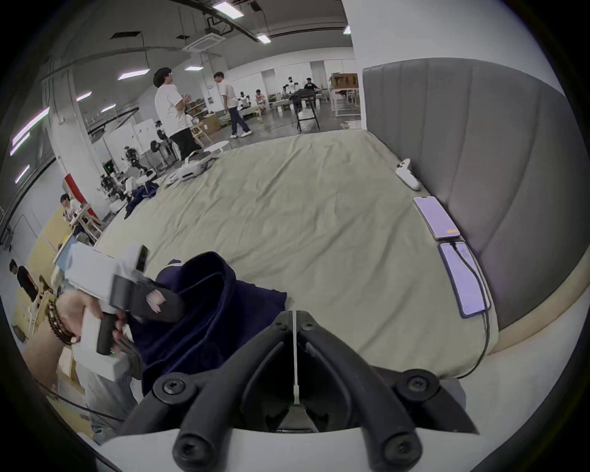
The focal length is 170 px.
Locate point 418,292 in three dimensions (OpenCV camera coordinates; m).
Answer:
(0.207, 0.093, 0.235)

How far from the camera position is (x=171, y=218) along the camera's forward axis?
55.9 cm

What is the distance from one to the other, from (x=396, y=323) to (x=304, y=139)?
93.2 cm

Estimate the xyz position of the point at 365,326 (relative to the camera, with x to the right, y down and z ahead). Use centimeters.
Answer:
(10.5, 13.4, 22.4)

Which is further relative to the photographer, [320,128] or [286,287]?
[320,128]

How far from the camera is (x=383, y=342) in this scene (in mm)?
201

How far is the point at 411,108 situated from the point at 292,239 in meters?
0.527

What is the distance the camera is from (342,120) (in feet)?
9.971

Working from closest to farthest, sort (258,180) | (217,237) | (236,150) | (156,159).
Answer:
(217,237), (258,180), (236,150), (156,159)

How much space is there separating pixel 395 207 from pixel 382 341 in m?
0.309

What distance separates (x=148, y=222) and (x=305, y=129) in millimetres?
2894

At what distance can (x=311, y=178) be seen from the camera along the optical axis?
531 millimetres

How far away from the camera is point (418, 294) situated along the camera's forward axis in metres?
0.233

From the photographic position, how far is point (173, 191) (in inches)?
30.03

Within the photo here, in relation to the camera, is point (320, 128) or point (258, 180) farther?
point (320, 128)

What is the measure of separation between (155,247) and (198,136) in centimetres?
529.5

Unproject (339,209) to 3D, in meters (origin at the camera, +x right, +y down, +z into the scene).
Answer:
(0.108, -0.065, 0.410)

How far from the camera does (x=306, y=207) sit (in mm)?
437

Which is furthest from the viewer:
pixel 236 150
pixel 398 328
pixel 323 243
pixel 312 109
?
pixel 312 109

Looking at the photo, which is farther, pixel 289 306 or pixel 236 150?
pixel 236 150

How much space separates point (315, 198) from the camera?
45.8 centimetres

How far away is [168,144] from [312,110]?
13.391ft

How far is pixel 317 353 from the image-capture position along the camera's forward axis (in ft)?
0.217
